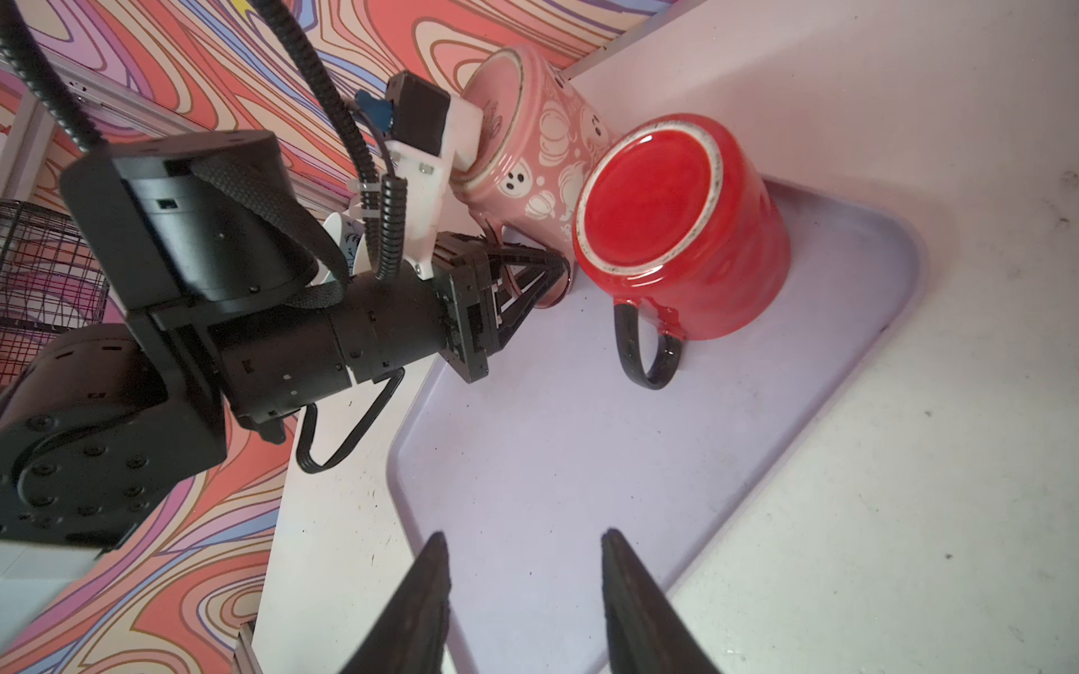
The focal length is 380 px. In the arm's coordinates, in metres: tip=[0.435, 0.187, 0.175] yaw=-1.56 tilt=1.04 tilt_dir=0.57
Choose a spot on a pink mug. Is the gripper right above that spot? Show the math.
Pink mug: at (545, 136)
Spot straight below the gripper: (709, 512)
Error right in the picture ≈ -0.021 m
Error up in the picture ≈ 0.180 m
Picture right, in the arm's axes = (cos(yaw), sin(yaw)) = (cos(-1.56), sin(-1.56)) = (0.011, -1.000)
Picture up, in the arm's axes = (-sin(yaw), cos(yaw)) = (1.000, 0.011)
Move = error right × picture right + error up × picture up = -0.021 × (0.011, -1.000) + 0.180 × (1.000, 0.011) = (0.180, 0.023) m
New position = tip + move = (0.435, 0.187) + (0.180, 0.023) = (0.615, 0.210) m
Length of the move = √(0.180² + 0.023²) = 0.181 m
Lined up (within 0.02 m)? 0.181 ≥ 0.02, so no
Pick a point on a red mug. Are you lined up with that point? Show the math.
Red mug: at (680, 232)
Spot straight below the gripper: (709, 512)
Error right in the picture ≈ 0.034 m (as if seen from straight overhead; perspective puts the point's pixel left of the landing spot)
Error up in the picture ≈ 0.106 m
Picture right, in the arm's axes = (cos(yaw), sin(yaw)) = (cos(-1.56), sin(-1.56)) = (0.011, -1.000)
Picture up, in the arm's axes = (-sin(yaw), cos(yaw)) = (1.000, 0.011)
Move = error right × picture right + error up × picture up = 0.034 × (0.011, -1.000) + 0.106 × (1.000, 0.011) = (0.106, -0.033) m
New position = tip + move = (0.435, 0.187) + (0.106, -0.033) = (0.541, 0.154) m
Length of the move = √(0.106² + (-0.033)²) = 0.111 m
Lined up (within 0.02 m)? 0.111 ≥ 0.02, so no
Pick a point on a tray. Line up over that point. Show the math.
Tray: at (545, 455)
Spot straight below the gripper: (709, 512)
Error right in the picture ≈ -0.111 m
Error up in the picture ≈ 0.033 m
Picture right, in the arm's axes = (cos(yaw), sin(yaw)) = (cos(-1.56), sin(-1.56)) = (0.011, -1.000)
Picture up, in the arm's axes = (-sin(yaw), cos(yaw)) = (1.000, 0.011)
Move = error right × picture right + error up × picture up = -0.111 × (0.011, -1.000) + 0.033 × (1.000, 0.011) = (0.032, 0.111) m
New position = tip + move = (0.435, 0.187) + (0.032, 0.111) = (0.467, 0.298) m
Length of the move = √(0.032² + 0.111²) = 0.116 m
Lined up already (within 0.02 m)? 0.116 ≥ 0.02, so no
